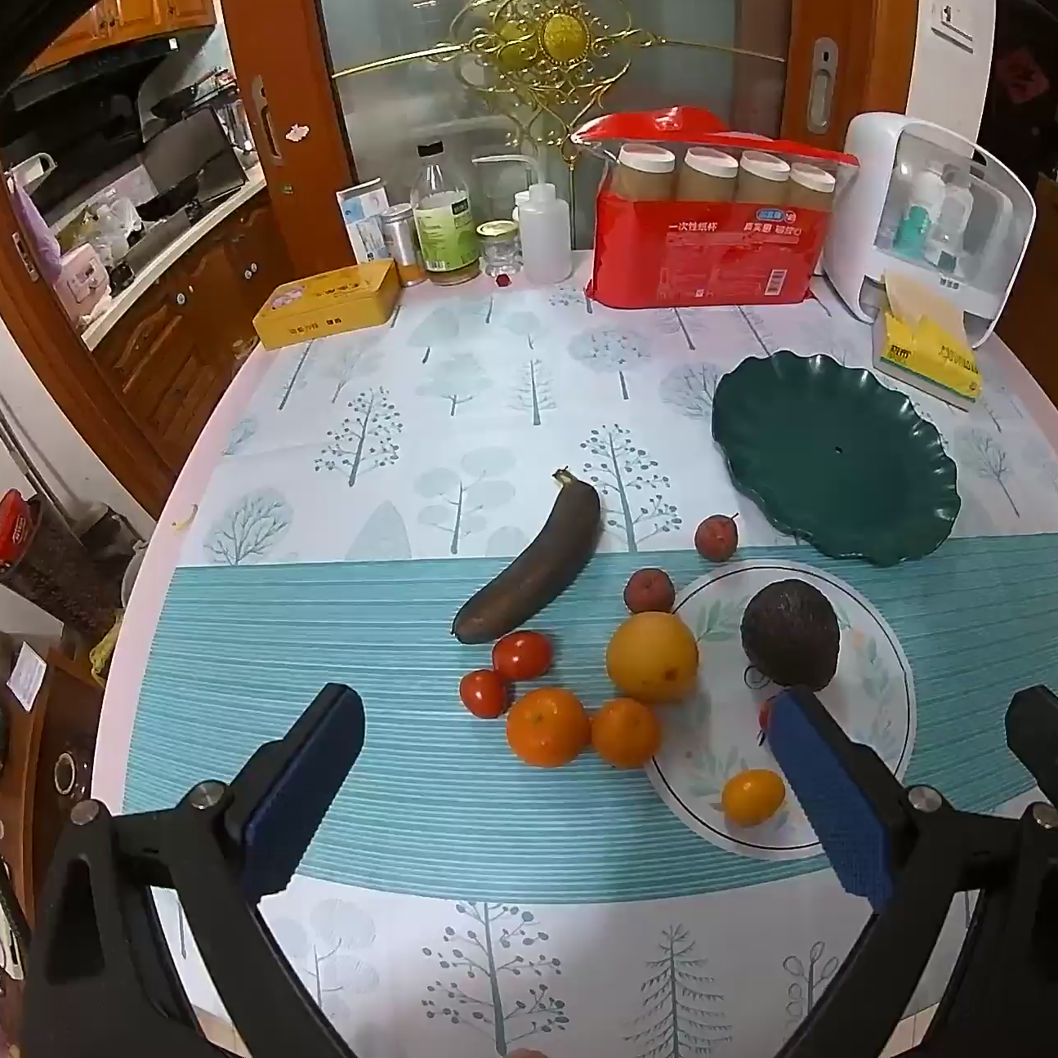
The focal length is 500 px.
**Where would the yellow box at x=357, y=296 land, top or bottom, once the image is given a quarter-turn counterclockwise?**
bottom

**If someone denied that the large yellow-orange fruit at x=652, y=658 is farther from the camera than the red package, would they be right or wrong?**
right

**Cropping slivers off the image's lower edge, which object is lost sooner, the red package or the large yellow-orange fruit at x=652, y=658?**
the large yellow-orange fruit

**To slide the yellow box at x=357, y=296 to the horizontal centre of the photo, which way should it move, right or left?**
right

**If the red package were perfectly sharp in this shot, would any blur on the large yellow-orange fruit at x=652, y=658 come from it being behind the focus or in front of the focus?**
in front of the focus

